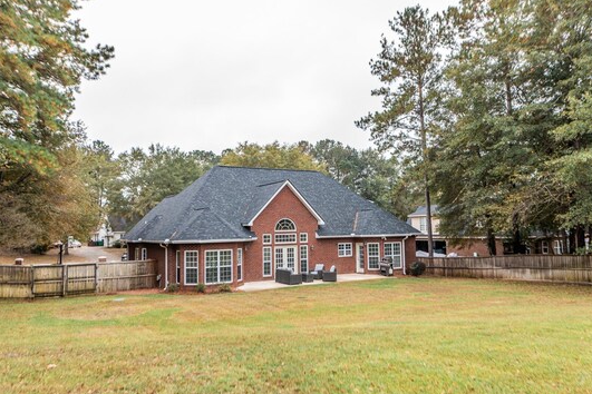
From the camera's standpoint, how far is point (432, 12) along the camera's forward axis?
81.2 feet

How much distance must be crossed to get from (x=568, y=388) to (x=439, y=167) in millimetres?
19969

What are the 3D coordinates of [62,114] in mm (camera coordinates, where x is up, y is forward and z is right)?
(3003, 14122, -8445)

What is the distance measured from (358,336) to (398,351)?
1511mm

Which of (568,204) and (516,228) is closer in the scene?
(568,204)

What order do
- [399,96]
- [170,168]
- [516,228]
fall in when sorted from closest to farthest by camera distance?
[516,228]
[399,96]
[170,168]

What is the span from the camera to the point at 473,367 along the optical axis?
5305 millimetres

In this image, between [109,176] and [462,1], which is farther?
[109,176]

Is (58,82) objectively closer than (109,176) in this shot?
Yes

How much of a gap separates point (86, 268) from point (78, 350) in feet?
39.0

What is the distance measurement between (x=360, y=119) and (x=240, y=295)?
16.5m

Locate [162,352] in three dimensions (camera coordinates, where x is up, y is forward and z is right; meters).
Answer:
(-2.97, 7.13, -2.54)

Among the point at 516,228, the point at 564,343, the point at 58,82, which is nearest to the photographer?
the point at 564,343

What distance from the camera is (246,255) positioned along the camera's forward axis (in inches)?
840

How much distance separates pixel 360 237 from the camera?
80.1 ft

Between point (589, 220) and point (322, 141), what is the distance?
57155 millimetres

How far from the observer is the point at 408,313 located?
38.9 feet

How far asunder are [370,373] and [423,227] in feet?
142

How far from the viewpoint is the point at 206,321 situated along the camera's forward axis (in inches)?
456

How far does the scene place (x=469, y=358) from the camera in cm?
573

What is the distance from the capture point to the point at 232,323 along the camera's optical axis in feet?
36.8

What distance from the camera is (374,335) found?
7.78 metres

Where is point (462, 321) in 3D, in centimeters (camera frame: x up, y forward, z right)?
(-327, 940, 437)
